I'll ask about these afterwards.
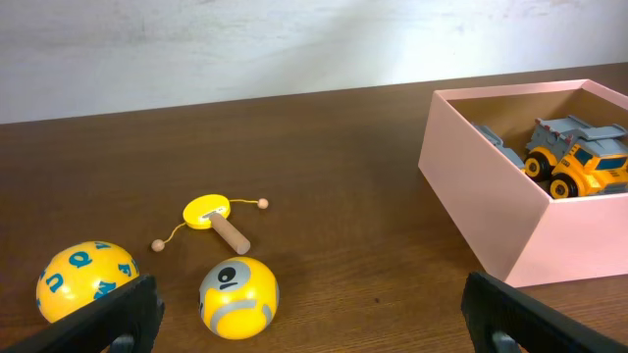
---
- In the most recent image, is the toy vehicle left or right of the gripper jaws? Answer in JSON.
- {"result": "right"}
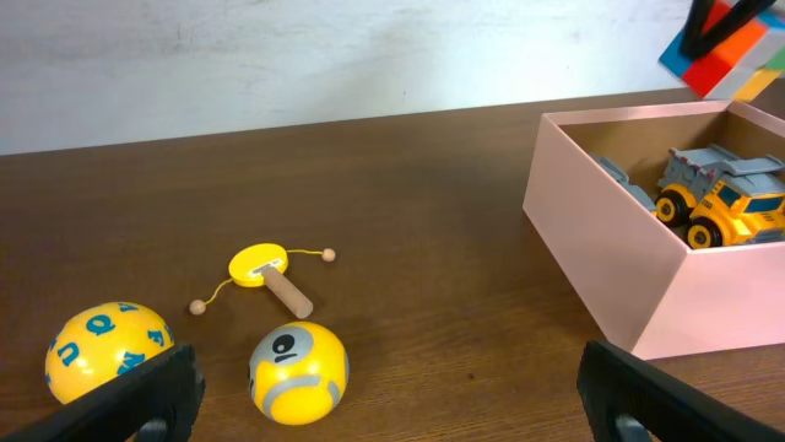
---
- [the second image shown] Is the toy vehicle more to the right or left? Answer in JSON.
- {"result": "right"}
